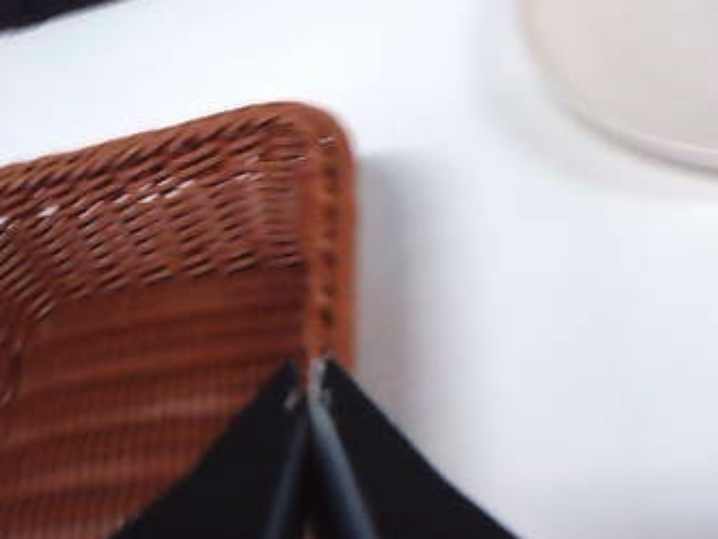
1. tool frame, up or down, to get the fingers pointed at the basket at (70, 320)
Down.
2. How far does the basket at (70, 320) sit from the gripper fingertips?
About 28.0 cm.
